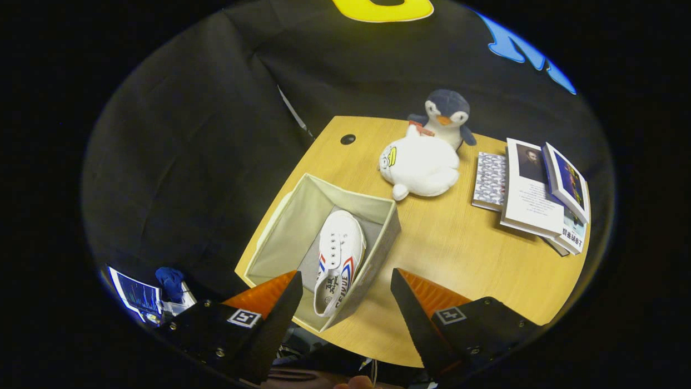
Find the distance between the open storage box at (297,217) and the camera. 36.0 centimeters.
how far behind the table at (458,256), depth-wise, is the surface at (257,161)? 50.3 centimeters.
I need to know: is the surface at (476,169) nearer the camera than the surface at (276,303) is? No.
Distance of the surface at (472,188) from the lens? 37.8 centimeters.
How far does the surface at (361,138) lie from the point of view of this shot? 60.4 centimeters.
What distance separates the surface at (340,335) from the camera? 28.5 centimeters.
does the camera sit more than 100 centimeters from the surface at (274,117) No.
